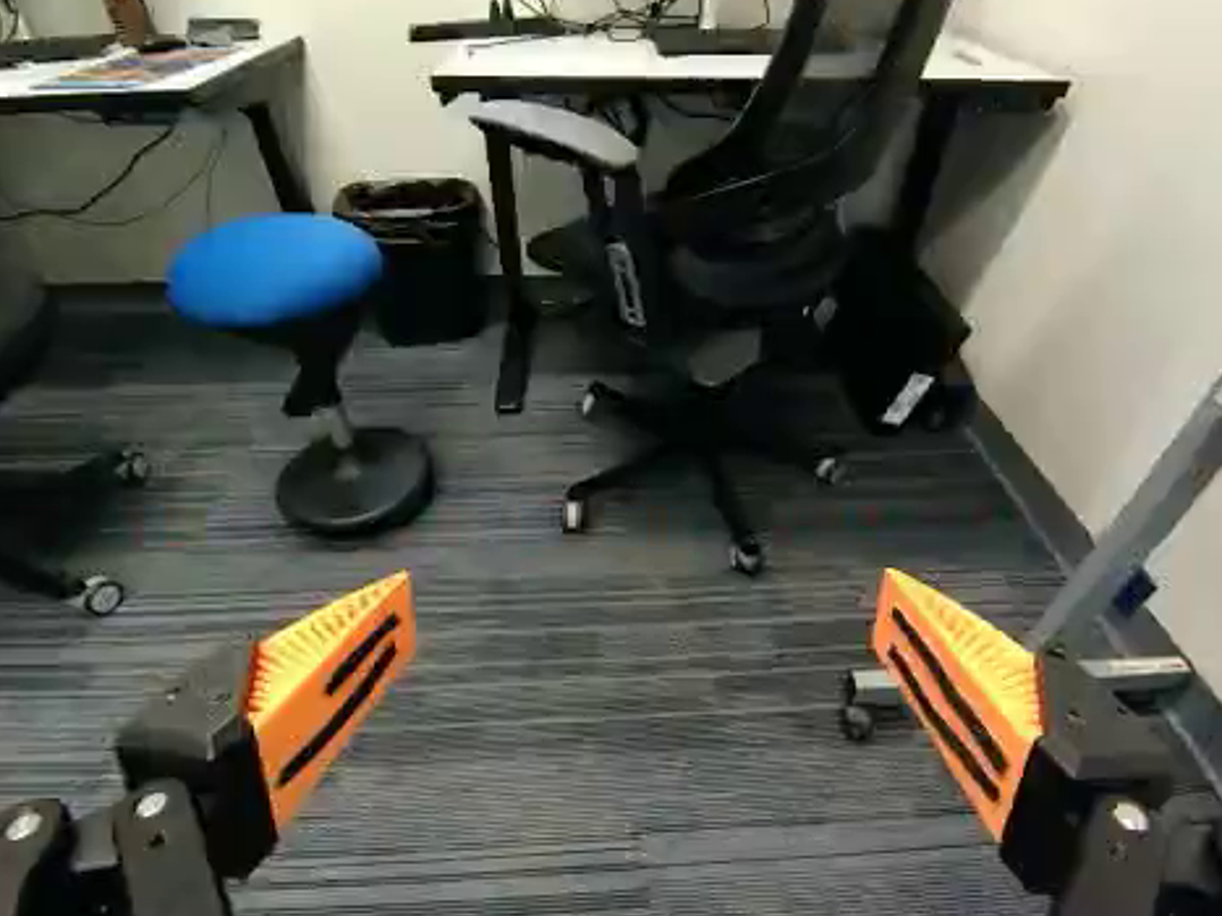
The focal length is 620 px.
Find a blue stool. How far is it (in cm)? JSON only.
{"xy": [286, 278], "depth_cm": 92.0}
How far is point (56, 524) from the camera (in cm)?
130.6
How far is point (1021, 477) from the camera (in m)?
1.387
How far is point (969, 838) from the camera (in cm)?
88.1
